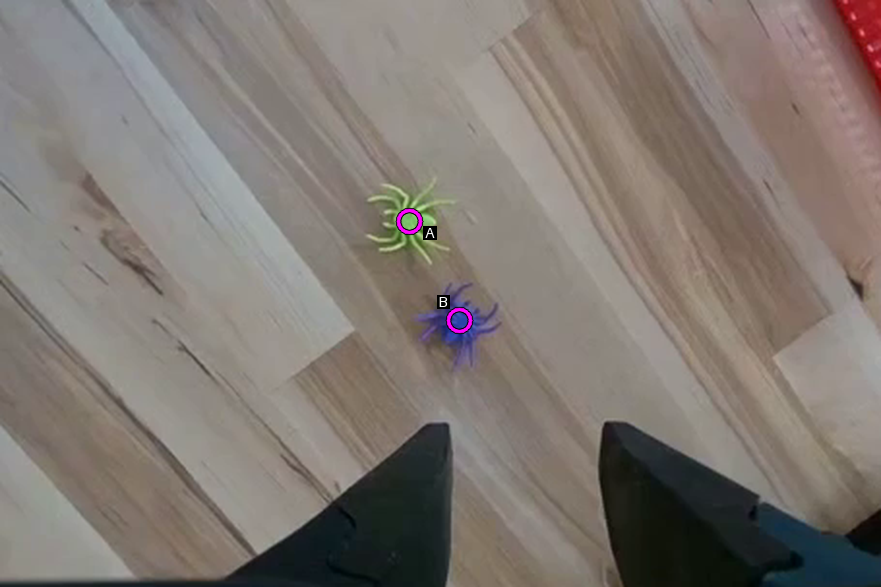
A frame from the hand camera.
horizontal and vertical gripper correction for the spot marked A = 37 millimeters left, then 13 millimeters up
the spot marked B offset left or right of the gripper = 17 millimeters left
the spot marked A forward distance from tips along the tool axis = 151 millimeters
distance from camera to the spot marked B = 251 millimeters
